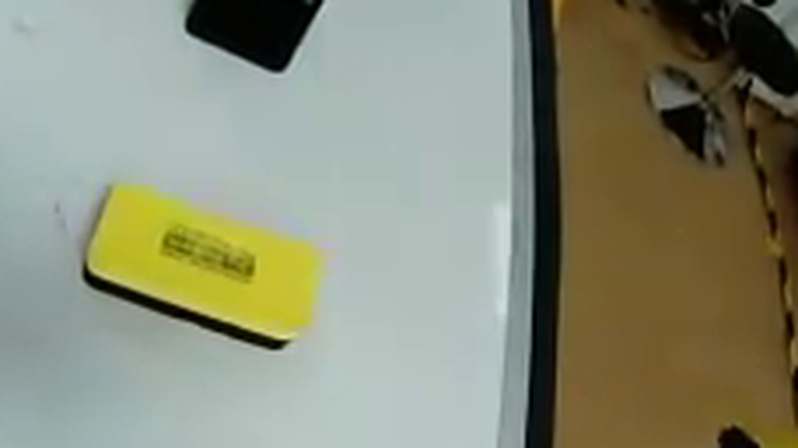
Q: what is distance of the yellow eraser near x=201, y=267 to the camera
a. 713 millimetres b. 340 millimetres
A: b. 340 millimetres
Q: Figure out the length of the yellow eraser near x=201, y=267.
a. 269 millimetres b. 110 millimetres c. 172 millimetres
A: b. 110 millimetres
